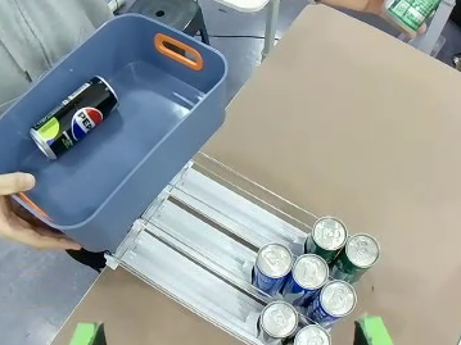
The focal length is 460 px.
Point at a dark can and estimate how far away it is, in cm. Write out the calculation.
Location: (91, 104)
Edge pixels: (38, 148), (111, 87)
Span in the image = √((111 − 38)² + (148 − 87)²) = 95 px
True span ≈ 11.9 cm
Depth = focal length × true span / span in the image = 460 × 11.9 / 95 = 57.6 cm
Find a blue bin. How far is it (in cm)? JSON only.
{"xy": [166, 76], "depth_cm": 62.8}
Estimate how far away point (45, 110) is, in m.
0.562
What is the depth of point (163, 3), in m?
1.673
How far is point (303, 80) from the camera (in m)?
0.944
